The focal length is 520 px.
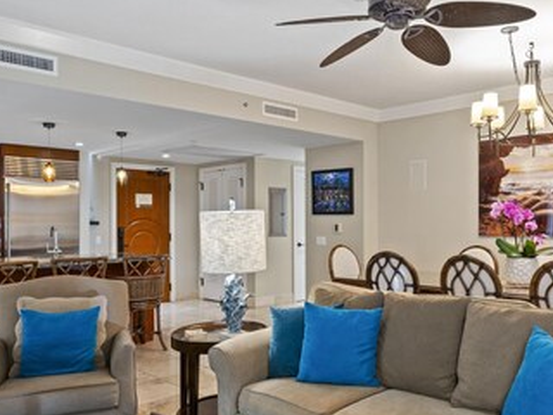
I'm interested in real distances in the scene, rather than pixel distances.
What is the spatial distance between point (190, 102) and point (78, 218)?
383 centimetres

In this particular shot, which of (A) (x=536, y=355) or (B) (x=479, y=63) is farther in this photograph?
(B) (x=479, y=63)

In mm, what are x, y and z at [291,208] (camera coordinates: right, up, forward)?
(252, -19, 8571)

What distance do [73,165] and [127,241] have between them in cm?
139

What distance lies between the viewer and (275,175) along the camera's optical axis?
8408mm

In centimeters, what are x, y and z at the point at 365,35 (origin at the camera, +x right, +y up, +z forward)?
(47, 90, 275)

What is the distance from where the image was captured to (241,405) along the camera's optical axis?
8.68 ft

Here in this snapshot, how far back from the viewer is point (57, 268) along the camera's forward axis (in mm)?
4813

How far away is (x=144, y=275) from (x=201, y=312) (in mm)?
2433

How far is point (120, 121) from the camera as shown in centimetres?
514

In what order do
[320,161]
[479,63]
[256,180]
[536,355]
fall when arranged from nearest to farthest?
1. [536,355]
2. [479,63]
3. [320,161]
4. [256,180]

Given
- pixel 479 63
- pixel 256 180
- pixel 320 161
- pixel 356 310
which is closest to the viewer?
pixel 356 310

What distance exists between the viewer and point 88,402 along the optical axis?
8.89 ft

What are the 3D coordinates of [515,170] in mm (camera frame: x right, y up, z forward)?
(2367, 365, 5053)

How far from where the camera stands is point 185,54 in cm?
424

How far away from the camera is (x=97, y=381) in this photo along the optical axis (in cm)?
277

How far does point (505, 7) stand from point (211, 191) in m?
6.99

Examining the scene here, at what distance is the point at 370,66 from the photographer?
14.7 feet

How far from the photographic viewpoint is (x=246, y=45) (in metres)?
4.01

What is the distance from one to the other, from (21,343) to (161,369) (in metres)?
1.89

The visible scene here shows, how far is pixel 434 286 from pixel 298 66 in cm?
217
